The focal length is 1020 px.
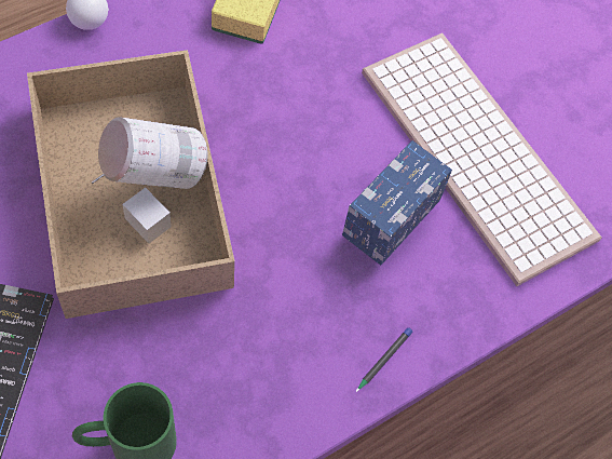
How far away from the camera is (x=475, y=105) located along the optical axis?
135.2cm

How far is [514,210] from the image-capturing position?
1284 millimetres

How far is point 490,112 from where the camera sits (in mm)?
1349

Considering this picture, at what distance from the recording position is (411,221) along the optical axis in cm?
123.0

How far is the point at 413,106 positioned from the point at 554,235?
249 mm

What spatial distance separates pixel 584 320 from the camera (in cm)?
195.3

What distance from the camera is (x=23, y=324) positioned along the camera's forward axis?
116.8 centimetres

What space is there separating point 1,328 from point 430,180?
1.732 ft

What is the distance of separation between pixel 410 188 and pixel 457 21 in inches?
13.38

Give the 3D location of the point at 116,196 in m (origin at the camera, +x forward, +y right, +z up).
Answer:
(1.262, -0.236, 0.042)

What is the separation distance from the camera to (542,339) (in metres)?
1.928

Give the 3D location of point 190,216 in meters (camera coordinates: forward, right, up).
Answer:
(1.257, -0.142, 0.016)

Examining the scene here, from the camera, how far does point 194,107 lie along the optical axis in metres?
1.262

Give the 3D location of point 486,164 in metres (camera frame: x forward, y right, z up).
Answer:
(1.308, 0.230, 0.083)

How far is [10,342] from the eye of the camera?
1.157m

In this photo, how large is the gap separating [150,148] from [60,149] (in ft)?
0.613
